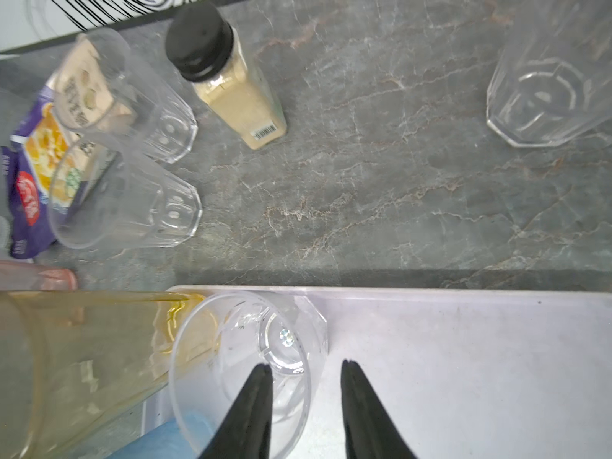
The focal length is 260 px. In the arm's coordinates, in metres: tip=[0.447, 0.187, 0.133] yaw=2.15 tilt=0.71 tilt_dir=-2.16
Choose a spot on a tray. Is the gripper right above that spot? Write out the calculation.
Tray: at (513, 375)
Where the gripper would land: (349, 320)
Error right in the image ~ 0.108 m
Error up in the image ~ -0.028 m
Image right, in the arm's axes = (cos(yaw), sin(yaw)) = (cos(2.15), sin(2.15)) = (-0.547, 0.837)
Image up, in the arm's axes = (-sin(yaw), cos(yaw)) = (-0.837, -0.547)
Move = error right * image right + error up * image up = 0.108 * (-0.547, 0.837) + (-0.028) * (-0.837, -0.547) = (-0.036, 0.106) m
Target = tip + move = (0.447, 0.187) + (-0.036, 0.106) = (0.411, 0.293) m
Distance to move = sqrt((-0.036)**2 + 0.106**2) = 0.112 m
Lined up (within 0.02 m)? 0.112 >= 0.02, so no
